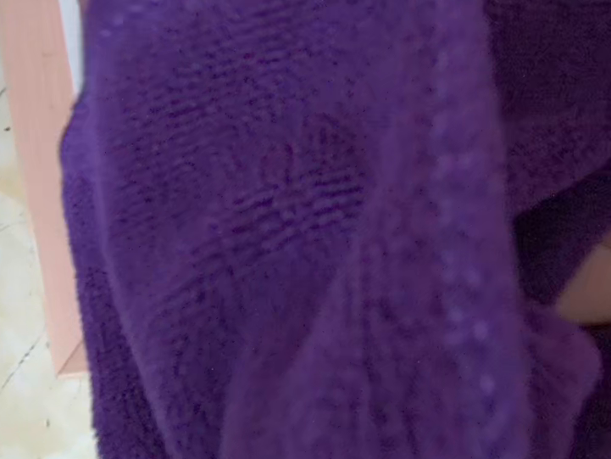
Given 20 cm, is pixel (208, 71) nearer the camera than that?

yes

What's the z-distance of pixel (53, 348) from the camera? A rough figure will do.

15 cm

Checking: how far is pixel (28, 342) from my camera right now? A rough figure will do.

17 cm

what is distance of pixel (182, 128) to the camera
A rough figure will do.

9 cm

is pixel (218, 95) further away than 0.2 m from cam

no

